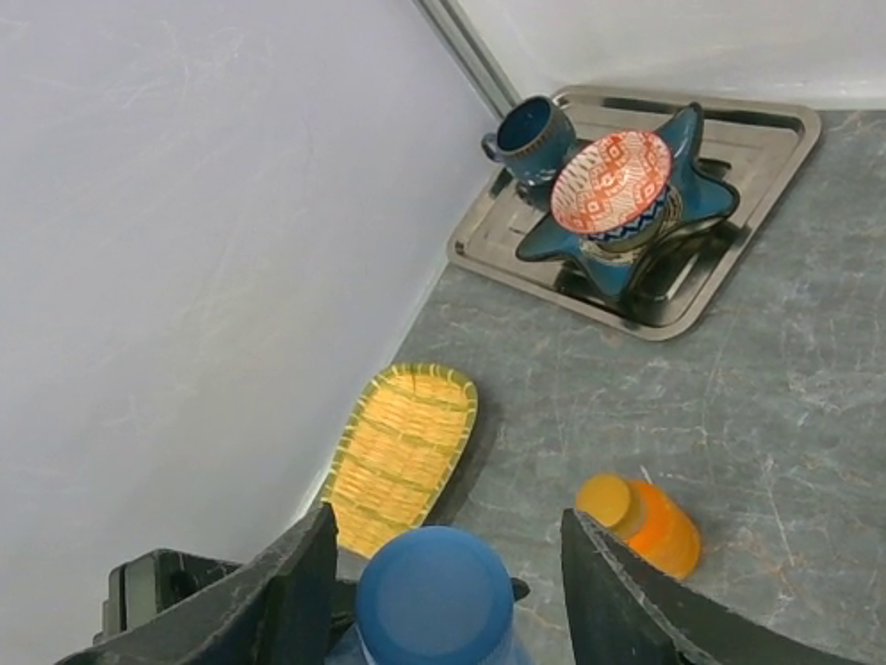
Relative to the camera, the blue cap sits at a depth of 14.5 cm.
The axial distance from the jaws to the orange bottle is 17.2 cm.
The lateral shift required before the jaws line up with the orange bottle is 12.5 cm to the right.
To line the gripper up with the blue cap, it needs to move 0.3 cm to the left.
